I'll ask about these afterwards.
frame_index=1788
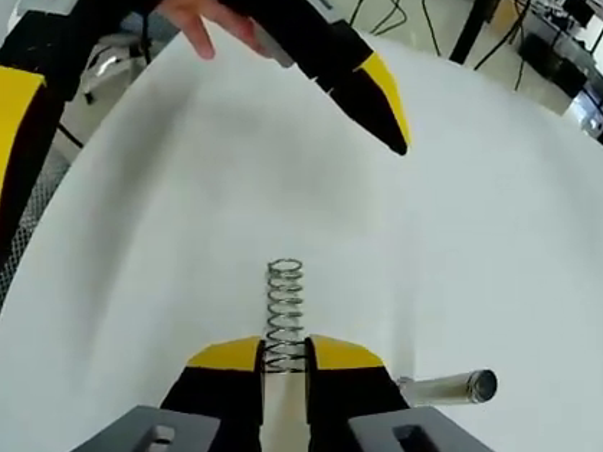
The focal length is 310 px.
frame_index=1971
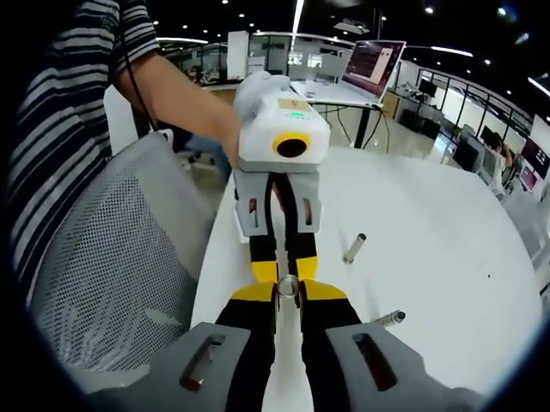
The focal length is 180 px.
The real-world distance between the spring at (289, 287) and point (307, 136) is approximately 10.7 centimetres.
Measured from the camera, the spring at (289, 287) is 11.6 centimetres away.
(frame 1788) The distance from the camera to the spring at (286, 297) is 13.5 centimetres.
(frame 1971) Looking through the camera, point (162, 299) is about 16.6 centimetres away.
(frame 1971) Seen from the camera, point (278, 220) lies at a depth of 29.8 centimetres.
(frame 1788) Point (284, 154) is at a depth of 18.1 centimetres.
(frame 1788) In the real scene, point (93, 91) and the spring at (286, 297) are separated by 161.2 centimetres, point to point.
